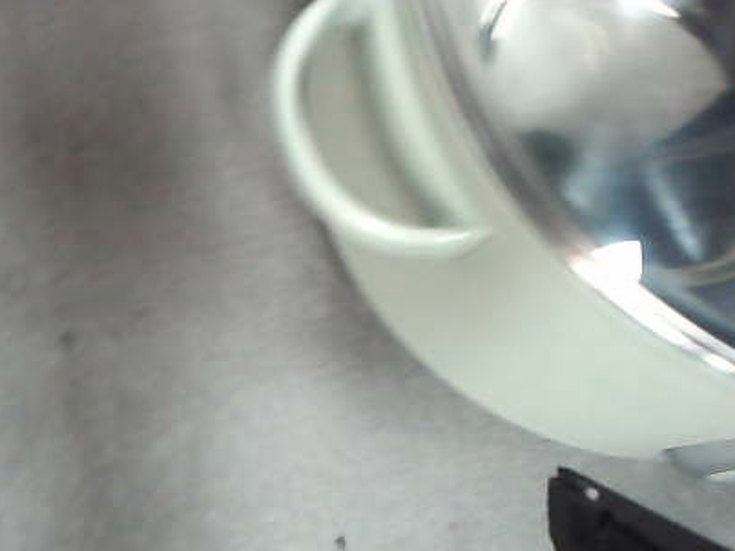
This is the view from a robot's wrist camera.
how much do we shift the wrist sideways to center the fingers on the lid
A: 0.150 m to the right
B: 0.150 m to the left
A
Relative to the claw's center line in the wrist camera, how far up or down is the lid?
A: 0.063 m down
B: 0.063 m up
B
What's the approach distance from the fingertips to the lid?
A: 0.143 m
B: 0.083 m
C: 0.248 m
C
